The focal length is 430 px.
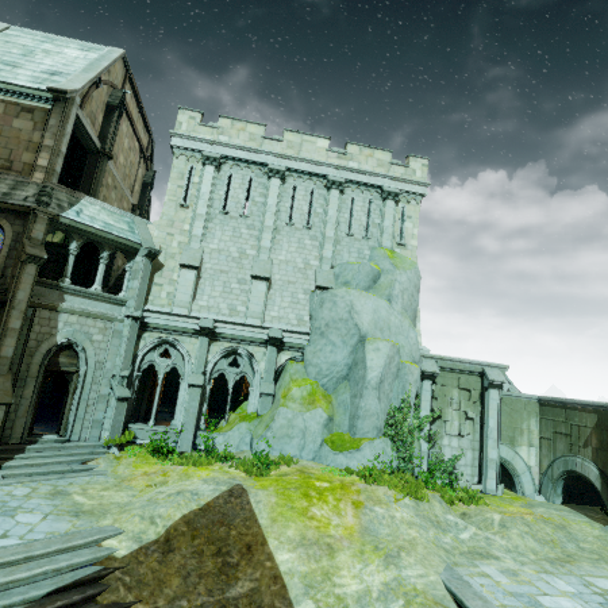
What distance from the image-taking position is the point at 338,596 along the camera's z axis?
10.7m

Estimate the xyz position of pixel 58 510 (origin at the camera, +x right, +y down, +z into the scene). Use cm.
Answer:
(-682, 567, 1250)

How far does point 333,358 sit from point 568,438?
11592 mm

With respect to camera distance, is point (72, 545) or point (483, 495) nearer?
point (72, 545)

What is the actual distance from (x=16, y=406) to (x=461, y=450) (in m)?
19.0

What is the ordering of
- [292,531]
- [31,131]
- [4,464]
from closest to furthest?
[292,531]
[4,464]
[31,131]

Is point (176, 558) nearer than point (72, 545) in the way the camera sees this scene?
No

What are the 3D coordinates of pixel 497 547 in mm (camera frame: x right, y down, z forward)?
(6108, 7599, 14256)

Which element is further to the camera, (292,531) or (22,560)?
(292,531)

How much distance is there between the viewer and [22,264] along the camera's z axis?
15842mm

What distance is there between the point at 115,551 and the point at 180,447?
842 cm

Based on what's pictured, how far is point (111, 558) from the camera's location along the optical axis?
10.5 meters

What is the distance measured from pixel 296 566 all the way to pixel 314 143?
751 inches

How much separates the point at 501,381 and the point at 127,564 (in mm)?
17753

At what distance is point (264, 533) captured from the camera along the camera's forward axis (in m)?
12.3

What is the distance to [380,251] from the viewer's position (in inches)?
879

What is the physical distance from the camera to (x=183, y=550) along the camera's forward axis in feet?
37.5

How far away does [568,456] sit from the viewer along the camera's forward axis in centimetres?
2041

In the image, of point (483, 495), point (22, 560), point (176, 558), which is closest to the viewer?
point (22, 560)

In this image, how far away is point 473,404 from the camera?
2193 cm

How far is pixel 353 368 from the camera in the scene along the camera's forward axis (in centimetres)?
1953

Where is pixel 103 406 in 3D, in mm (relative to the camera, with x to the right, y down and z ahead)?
(-8530, 4264, 18777)

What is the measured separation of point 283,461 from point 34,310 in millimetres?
11070
